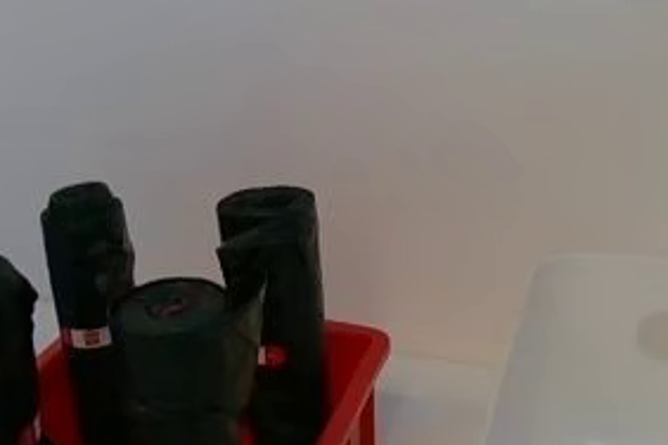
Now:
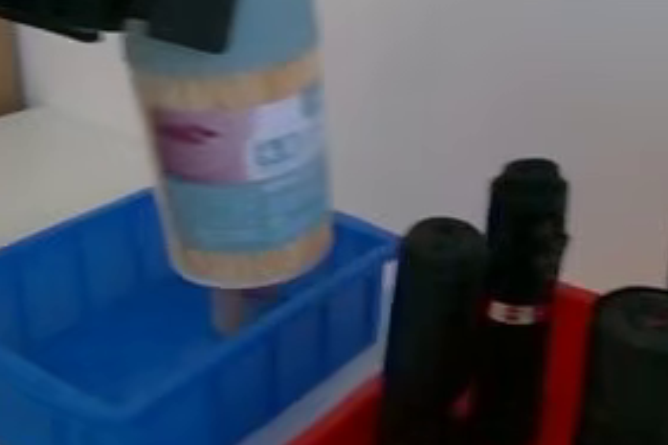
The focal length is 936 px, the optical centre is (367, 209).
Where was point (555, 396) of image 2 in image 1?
hidden
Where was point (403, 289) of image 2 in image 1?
out of view
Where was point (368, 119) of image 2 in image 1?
out of view
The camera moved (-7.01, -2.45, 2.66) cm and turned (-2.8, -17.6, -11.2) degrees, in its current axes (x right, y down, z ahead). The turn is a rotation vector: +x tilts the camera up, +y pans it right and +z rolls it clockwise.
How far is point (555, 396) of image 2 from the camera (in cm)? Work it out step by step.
In image 1: hidden, so can't triangulate
Depth ≈ 53.6 cm
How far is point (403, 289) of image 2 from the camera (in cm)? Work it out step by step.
In image 1: out of view, so can't triangulate
Depth ≈ 37.2 cm
